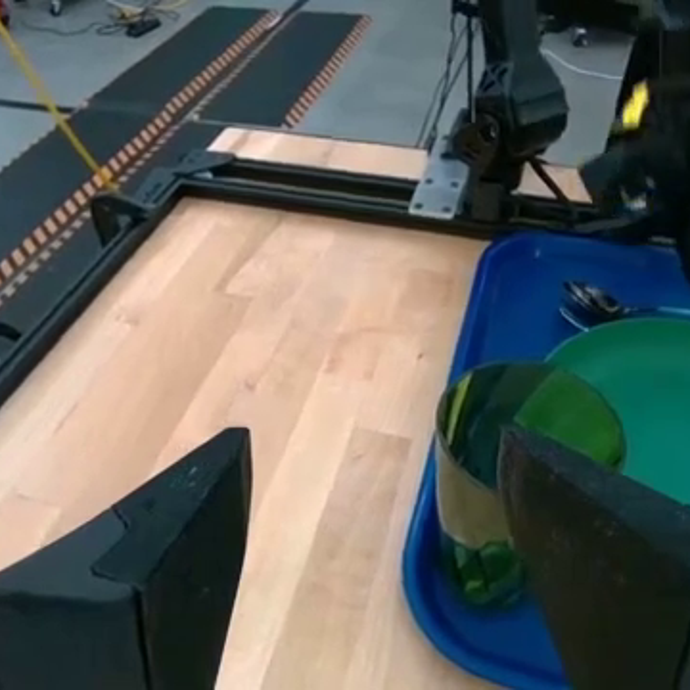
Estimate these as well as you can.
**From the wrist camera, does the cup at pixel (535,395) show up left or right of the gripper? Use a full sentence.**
For alignment with the cup at pixel (535,395), the direction of travel is right.

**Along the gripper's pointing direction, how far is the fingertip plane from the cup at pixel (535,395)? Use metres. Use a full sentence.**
For the fingertips to be even with the cup at pixel (535,395), the arm must advance 0.209 m.

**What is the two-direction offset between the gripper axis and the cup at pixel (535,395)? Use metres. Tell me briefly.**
Go 0.105 m to the right and 0.081 m down.

